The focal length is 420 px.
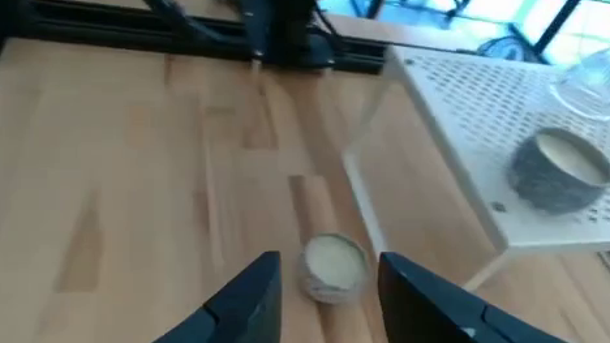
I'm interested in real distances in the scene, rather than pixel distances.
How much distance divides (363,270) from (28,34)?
19.55 inches

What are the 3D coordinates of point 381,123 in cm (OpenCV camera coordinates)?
(10.5, -6.6, 59.4)

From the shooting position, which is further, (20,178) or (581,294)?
(581,294)

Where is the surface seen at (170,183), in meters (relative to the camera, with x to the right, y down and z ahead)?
(-0.137, 0.012, 0.428)

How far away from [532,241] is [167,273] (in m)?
0.283

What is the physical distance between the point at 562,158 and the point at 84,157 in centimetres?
42.0

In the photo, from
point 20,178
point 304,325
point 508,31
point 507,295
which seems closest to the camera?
point 304,325

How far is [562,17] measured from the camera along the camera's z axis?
3.153 meters

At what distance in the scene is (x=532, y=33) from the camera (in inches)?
134.08

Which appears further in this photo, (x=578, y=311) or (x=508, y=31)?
(x=508, y=31)

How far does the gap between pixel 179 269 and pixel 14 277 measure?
0.413 feet

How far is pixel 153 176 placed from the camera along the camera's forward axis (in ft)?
1.408

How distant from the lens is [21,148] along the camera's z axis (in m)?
0.412

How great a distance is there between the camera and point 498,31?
10.980 feet

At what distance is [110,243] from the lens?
365mm

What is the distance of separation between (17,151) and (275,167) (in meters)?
0.259

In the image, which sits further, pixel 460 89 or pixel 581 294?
pixel 581 294

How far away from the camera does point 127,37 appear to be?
56.1cm

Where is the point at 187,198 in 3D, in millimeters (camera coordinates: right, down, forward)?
(-118, 28, 420)

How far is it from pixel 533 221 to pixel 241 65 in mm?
441

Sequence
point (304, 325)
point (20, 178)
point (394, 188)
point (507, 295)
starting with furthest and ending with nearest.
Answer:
point (394, 188), point (507, 295), point (20, 178), point (304, 325)

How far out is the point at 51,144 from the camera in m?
0.425

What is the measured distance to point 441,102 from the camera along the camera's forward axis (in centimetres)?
36.6
